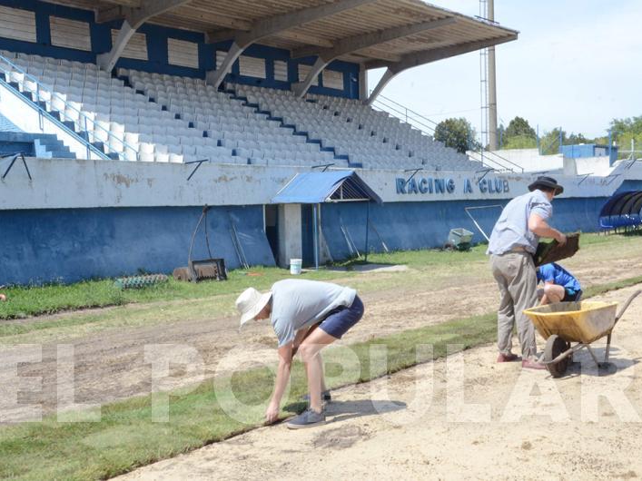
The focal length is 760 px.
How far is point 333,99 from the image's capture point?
3700cm

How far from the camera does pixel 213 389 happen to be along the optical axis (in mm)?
7973

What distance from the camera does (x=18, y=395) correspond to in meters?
8.16

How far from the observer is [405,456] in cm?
585

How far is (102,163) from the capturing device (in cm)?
1742

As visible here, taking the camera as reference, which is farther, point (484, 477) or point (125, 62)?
point (125, 62)

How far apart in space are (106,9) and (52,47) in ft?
8.28

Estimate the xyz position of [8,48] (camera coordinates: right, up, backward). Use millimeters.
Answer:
(-10016, 6159, -24392)

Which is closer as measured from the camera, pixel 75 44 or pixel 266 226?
pixel 266 226

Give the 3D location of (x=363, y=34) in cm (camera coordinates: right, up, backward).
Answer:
(185, 893, -3294)

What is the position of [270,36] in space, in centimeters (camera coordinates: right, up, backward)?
(-208, 832, -3109)

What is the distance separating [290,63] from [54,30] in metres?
12.2

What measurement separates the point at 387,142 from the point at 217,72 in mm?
8564

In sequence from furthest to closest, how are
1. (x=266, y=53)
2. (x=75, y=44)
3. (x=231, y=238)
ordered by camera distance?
(x=266, y=53) > (x=75, y=44) > (x=231, y=238)

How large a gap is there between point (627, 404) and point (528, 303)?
1.68m

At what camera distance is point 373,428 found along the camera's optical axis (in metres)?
6.57

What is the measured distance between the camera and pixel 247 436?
652cm

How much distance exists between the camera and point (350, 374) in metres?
8.48

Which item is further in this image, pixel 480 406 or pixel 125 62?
pixel 125 62

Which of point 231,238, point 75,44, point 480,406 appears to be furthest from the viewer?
point 75,44

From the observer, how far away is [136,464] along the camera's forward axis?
19.4 feet

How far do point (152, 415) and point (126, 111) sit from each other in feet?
59.8

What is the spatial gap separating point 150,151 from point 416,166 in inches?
581
